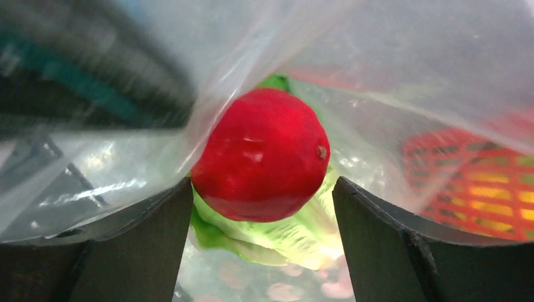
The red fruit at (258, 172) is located 30 mm from the end effector's fingertips.
